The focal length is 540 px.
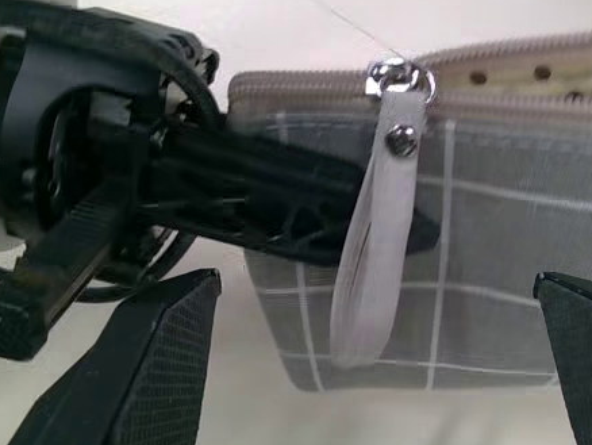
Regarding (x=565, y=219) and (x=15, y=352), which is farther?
(x=565, y=219)

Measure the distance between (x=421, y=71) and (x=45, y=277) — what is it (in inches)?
3.45

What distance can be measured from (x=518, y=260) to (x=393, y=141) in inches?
2.25

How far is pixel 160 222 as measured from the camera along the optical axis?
124 mm

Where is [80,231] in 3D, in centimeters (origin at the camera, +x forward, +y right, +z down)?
(11.0, -4.3, 0.2)

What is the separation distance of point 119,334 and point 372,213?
62 mm

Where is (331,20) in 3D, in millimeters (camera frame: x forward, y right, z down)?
(410, 28, -153)

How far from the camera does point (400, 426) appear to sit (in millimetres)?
194

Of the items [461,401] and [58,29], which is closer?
[58,29]

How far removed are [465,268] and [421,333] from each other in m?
0.03

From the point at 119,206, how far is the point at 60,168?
0.02m

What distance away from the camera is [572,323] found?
0.287 ft

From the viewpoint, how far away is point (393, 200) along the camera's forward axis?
11.6cm

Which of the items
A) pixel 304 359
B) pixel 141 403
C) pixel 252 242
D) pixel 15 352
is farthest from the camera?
pixel 304 359

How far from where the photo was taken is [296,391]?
200 millimetres

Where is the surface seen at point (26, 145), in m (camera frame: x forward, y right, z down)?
(0.115, -0.057, -0.016)

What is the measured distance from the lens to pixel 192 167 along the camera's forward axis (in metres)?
0.12

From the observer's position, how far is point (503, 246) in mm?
142

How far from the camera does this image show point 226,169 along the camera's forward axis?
120 mm

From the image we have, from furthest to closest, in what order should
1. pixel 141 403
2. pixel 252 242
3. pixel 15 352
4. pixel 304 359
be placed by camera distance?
pixel 304 359 > pixel 252 242 > pixel 15 352 > pixel 141 403

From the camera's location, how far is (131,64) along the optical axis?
0.11m
